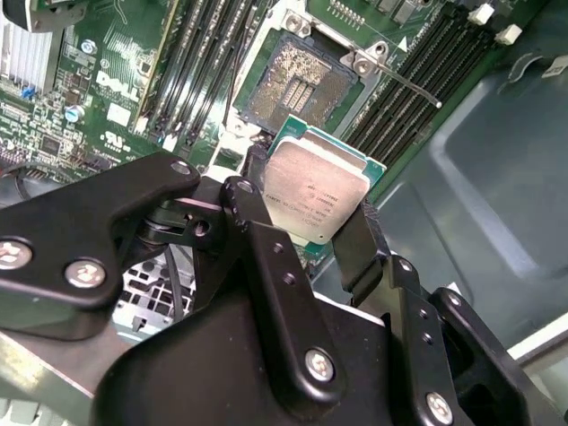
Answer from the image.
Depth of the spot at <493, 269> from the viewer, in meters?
The depth is 0.155 meters.
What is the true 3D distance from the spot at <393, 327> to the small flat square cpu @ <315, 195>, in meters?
Approximately 0.068 meters.
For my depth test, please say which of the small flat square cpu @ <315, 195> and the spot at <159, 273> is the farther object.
It would be the spot at <159, 273>.
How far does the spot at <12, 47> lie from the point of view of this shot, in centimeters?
Looks like 19.4 centimeters.
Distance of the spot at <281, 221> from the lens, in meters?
0.153 meters from the camera.
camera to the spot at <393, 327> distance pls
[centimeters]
Close to 9.2 centimeters.
